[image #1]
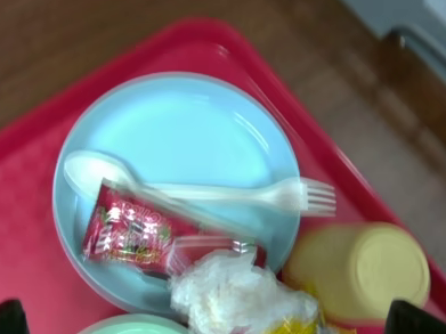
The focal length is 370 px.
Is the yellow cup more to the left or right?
right
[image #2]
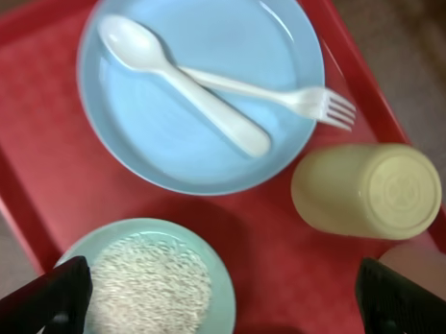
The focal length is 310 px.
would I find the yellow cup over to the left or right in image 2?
right
